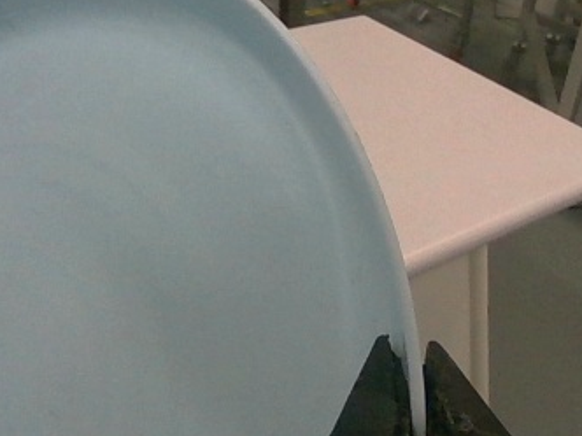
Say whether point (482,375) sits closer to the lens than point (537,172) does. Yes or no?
no
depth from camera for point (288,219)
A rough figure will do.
about 0.11 metres
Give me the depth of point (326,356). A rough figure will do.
about 0.11 metres
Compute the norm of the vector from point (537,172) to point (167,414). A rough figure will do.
about 0.64 metres
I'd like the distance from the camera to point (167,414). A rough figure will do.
about 0.13 metres
